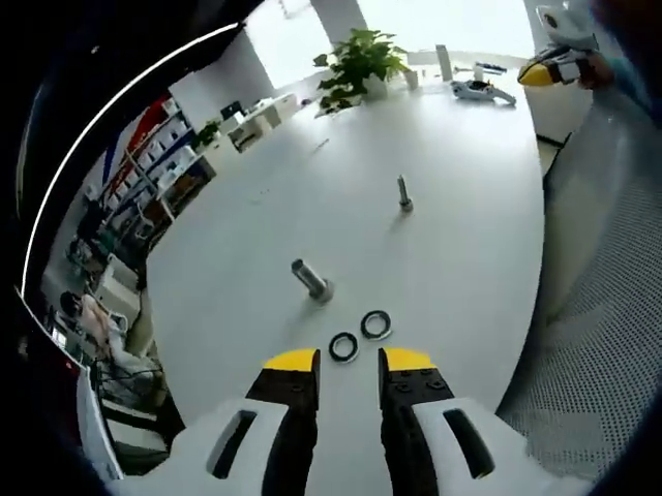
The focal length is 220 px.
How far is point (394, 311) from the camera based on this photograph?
0.776ft

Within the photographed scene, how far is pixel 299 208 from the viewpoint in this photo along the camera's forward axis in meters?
0.424

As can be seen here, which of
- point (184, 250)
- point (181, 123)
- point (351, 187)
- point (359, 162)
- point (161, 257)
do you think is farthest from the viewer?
point (181, 123)

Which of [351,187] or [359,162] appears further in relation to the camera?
[359,162]

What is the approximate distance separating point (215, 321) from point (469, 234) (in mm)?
424

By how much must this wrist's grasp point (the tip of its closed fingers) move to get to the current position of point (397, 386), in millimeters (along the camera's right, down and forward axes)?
(22, -1, -56)

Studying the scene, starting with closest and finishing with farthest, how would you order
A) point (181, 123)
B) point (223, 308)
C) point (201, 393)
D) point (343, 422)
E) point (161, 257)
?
point (343, 422)
point (201, 393)
point (223, 308)
point (161, 257)
point (181, 123)

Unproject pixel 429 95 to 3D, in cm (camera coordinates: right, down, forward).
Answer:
(32.9, -61.1, 64.4)

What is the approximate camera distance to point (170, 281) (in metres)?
0.478

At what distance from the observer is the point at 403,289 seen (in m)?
0.248

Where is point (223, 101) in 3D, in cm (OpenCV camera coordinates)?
(-279.3, -347.4, 357.4)

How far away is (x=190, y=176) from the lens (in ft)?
11.626

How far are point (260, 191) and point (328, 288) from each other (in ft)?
1.320

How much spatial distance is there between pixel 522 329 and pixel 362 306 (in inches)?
7.53

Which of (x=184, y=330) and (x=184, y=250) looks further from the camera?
(x=184, y=250)

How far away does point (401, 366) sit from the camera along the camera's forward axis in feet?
0.272

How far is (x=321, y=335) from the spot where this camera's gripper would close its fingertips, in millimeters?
137

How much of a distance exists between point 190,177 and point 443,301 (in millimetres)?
4983

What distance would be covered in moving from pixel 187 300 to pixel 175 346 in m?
0.113

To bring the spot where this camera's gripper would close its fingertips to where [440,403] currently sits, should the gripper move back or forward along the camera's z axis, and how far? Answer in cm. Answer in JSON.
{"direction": "back", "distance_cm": 6.9}

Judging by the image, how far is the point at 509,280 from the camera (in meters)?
0.202

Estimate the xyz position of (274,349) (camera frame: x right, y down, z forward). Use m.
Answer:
(-0.092, 0.128, 0.257)

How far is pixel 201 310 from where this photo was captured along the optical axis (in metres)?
0.353

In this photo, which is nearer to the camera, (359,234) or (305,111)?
(359,234)

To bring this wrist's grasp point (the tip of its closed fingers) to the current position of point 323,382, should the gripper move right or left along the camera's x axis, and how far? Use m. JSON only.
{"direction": "left", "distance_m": 0.022}

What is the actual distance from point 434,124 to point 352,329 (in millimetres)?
537

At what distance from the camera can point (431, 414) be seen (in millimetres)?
50
